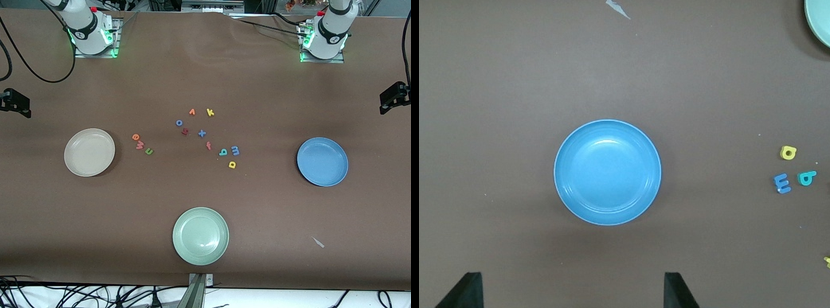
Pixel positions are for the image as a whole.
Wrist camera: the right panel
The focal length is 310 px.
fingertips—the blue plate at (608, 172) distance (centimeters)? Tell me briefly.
Right now, the blue plate at (608, 172) is 42.2 centimeters from the gripper tips.
